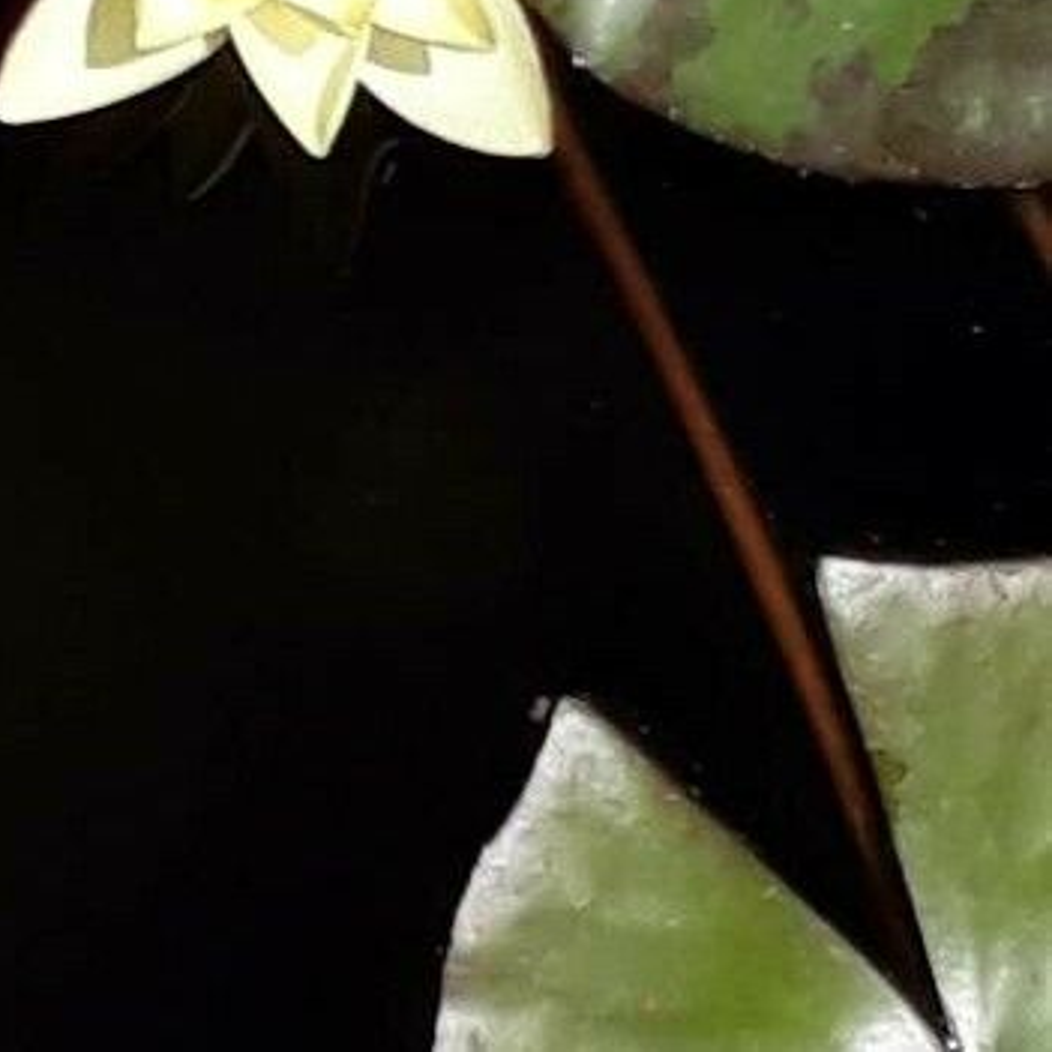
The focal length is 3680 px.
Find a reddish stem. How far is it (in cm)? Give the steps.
Pixel: (744, 531)
Opposite edges: (558, 88), (912, 963)
Size in the image = √((912 - 558)² + (963 - 88)²) = 944 px
Real size ≈ 15.8 cm
Depth = focal length · real size / size in the image = 3680 · 15.8 / 944 = 61.6 cm
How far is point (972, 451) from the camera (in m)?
0.620
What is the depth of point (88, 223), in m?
0.626
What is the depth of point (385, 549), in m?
0.622
